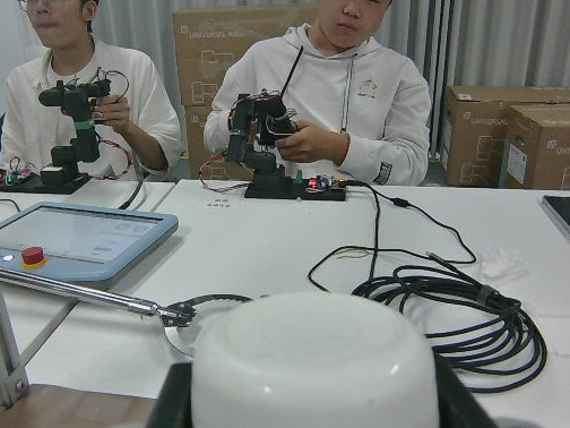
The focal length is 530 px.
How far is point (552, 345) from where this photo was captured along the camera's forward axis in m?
0.63

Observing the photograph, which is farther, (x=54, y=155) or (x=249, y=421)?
(x=54, y=155)

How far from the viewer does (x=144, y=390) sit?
1.880 feet

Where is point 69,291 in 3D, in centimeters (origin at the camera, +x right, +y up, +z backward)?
(-28.4, -10.2, -68.9)

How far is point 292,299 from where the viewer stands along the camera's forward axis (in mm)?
153

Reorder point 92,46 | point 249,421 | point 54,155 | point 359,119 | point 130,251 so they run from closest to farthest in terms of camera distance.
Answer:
1. point 249,421
2. point 130,251
3. point 54,155
4. point 359,119
5. point 92,46

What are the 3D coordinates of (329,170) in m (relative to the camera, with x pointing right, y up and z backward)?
(0.106, 0.104, -1.258)

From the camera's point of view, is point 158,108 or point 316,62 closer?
point 316,62

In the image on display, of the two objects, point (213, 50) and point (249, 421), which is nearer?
point (249, 421)

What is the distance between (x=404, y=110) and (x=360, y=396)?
1.30m

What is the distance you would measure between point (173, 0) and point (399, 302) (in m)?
2.86

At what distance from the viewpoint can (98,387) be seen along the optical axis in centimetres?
57.5

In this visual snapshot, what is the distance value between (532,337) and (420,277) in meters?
0.16

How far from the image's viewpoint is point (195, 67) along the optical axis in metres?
2.75

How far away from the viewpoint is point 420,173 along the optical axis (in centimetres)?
135.3

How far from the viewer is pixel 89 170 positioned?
1.25 metres

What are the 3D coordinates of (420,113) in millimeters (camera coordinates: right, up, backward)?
(348, 258, -1359)

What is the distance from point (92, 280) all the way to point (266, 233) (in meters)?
0.30

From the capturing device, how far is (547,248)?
83.3 centimetres

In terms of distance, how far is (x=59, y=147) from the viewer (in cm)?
107.9

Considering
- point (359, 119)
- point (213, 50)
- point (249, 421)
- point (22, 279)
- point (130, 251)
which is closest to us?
point (249, 421)

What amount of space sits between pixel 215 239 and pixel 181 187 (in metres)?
0.25

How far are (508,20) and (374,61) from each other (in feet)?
6.43
